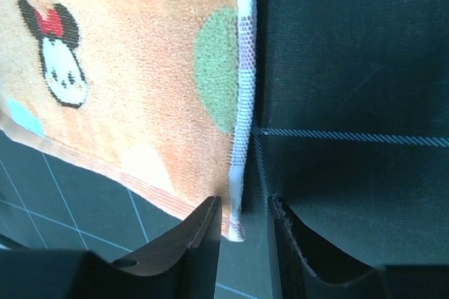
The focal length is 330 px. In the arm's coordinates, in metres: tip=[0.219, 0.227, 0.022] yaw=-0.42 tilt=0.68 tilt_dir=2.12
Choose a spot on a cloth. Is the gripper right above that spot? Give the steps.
Cloth: at (116, 66)
Where the gripper would land: (257, 193)
Offset right in the image: about -0.077 m
Offset up in the image: about 0.051 m
Image right, in the arm's axes = (cos(yaw), sin(yaw)) = (cos(-0.42), sin(-0.42)) = (0.913, -0.408)
Image up, in the arm's axes = (-sin(yaw), cos(yaw)) = (0.408, 0.913)
Move = offset right * image right + offset up * image up = -0.077 * (0.913, -0.408) + 0.051 * (0.408, 0.913) = (-0.049, 0.078) m
Target = tip + move = (0.219, 0.227) + (-0.049, 0.078) = (0.170, 0.305) m
Distance to move = sqrt((-0.049)^2 + 0.078^2) = 0.092 m
Lined up (within 0.02 m)? 0.092 >= 0.02, so no
